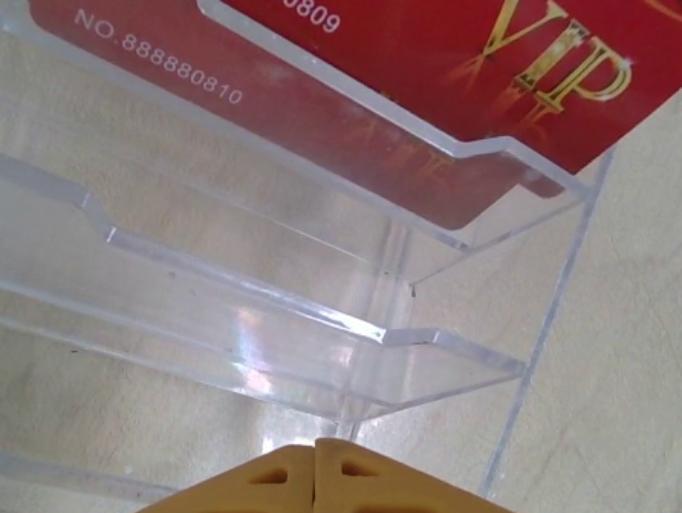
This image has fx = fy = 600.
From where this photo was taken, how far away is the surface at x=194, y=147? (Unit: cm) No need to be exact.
13 cm
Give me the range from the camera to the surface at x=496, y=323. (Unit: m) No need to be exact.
0.17 m
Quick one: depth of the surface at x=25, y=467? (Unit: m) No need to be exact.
0.11 m
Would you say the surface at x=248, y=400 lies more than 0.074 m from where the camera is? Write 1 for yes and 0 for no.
1
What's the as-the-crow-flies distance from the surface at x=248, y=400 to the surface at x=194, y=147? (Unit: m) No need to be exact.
0.06 m
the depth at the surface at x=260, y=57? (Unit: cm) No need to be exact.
9 cm
